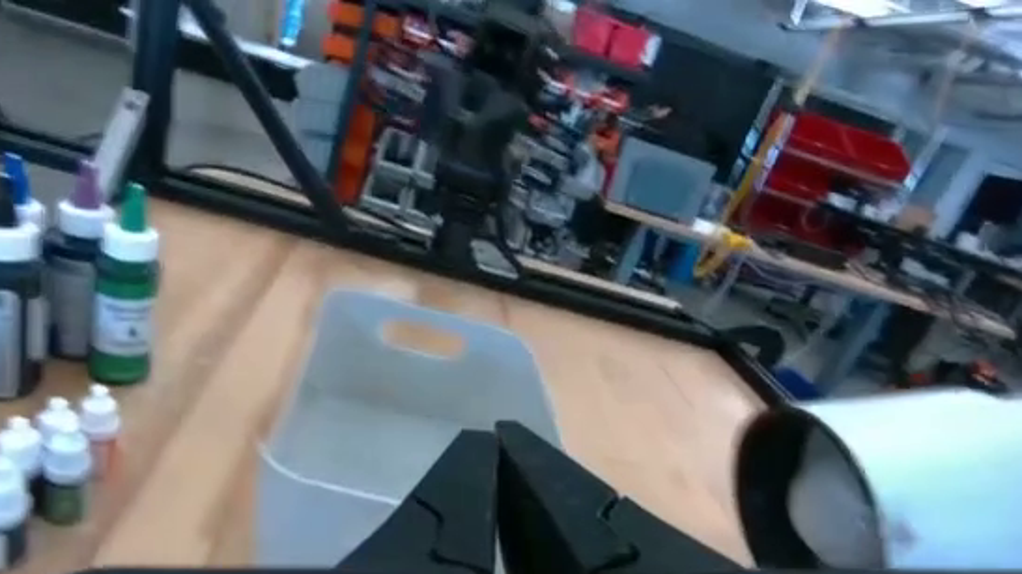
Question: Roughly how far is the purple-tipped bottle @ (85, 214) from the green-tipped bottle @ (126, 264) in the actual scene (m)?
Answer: about 0.040 m

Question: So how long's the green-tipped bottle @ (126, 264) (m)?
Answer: about 0.120 m

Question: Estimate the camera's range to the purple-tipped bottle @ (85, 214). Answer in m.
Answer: about 0.340 m

